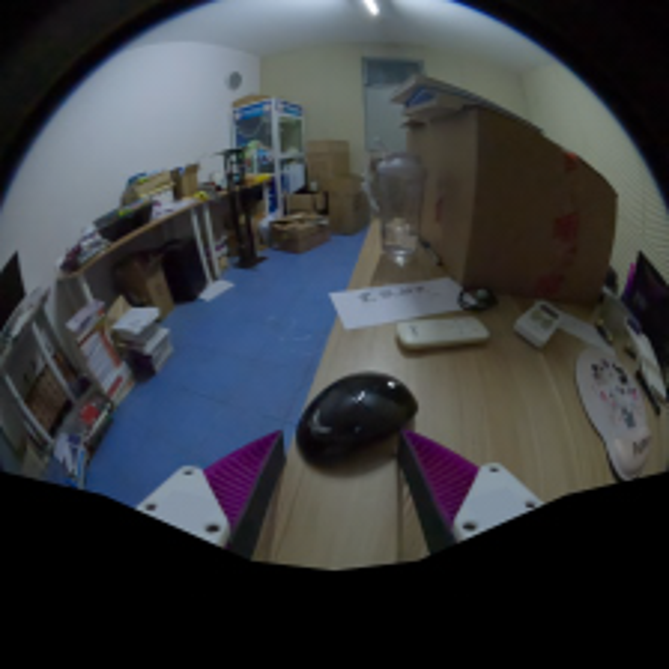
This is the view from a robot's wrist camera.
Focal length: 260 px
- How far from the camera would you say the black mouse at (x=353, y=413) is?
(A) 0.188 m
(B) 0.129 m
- A
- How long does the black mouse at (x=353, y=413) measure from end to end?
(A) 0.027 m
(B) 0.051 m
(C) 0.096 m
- C
